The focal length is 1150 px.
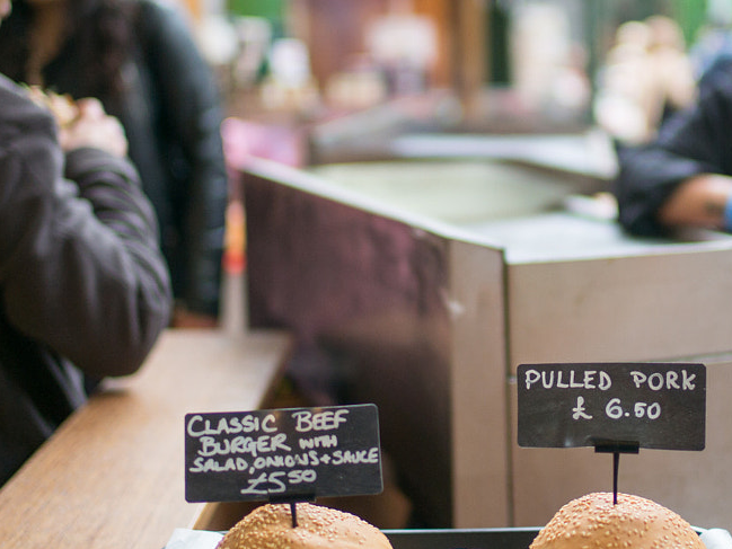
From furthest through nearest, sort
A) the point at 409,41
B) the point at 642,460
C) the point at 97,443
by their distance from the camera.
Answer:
the point at 409,41, the point at 97,443, the point at 642,460

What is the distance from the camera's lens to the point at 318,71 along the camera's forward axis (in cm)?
1435

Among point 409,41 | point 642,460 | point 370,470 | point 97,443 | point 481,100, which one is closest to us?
point 370,470

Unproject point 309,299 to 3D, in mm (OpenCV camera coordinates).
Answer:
(-104, 45, 2238)

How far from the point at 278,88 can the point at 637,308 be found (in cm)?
625

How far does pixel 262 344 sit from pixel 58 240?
78 cm

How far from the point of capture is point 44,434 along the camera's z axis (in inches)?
69.0

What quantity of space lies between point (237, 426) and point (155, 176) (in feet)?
7.01

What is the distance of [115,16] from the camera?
9.60 feet

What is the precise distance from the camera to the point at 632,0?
42.0 feet

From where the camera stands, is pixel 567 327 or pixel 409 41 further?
pixel 409 41

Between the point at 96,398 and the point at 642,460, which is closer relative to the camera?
the point at 642,460

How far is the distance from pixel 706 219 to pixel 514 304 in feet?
2.48

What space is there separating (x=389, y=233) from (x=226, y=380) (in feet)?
1.60

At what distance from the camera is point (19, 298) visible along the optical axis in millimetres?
1595

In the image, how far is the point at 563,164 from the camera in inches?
124

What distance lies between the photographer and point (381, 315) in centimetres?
178

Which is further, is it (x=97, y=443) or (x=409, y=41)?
(x=409, y=41)

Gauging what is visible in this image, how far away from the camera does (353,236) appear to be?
6.26ft

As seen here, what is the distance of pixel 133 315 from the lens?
1.69 m

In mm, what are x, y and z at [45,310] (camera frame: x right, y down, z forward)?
(-421, 45, 1597)

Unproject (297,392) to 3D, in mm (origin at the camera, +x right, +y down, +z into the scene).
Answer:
(-129, 229, 2293)

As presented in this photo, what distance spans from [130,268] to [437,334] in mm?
471
